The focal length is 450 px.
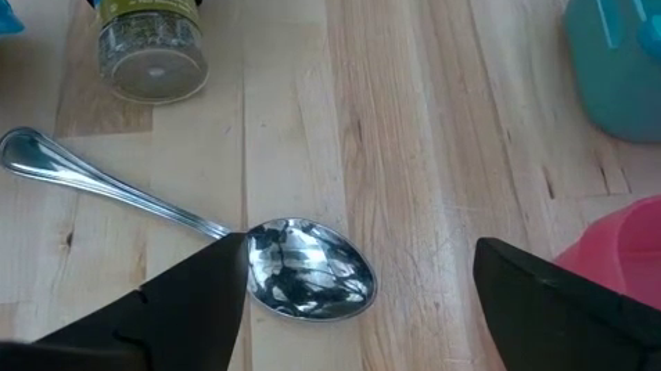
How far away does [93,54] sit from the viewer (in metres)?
0.220

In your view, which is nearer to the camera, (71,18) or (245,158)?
(245,158)

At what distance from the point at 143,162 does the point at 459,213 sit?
0.144m

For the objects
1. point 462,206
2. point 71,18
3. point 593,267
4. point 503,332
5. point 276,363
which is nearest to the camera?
point 503,332

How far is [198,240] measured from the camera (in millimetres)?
193

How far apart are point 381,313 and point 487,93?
11.8cm

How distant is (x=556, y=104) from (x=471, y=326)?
11.5 cm

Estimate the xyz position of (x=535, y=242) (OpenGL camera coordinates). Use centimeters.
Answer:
(8.9, -2.5, -19.8)

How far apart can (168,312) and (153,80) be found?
15.5 cm

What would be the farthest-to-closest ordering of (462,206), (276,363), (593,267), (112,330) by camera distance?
(462,206)
(276,363)
(593,267)
(112,330)

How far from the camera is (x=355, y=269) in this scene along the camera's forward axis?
174 mm

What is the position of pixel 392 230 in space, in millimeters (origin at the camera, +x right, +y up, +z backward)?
(27, -20, -197)

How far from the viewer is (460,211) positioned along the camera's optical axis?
20.1 centimetres

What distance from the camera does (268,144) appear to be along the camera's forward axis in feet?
0.683

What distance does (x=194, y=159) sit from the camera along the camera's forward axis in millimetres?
204

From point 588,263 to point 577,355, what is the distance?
83 millimetres

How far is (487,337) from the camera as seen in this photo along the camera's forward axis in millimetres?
185

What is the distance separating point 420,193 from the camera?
20.3 centimetres

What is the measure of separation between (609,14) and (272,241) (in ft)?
0.562

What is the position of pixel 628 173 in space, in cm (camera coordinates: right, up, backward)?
(13.8, 0.5, -21.0)

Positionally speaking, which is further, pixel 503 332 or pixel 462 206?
pixel 462 206

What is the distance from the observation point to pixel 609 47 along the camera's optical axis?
0.188m

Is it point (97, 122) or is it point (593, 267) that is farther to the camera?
point (97, 122)
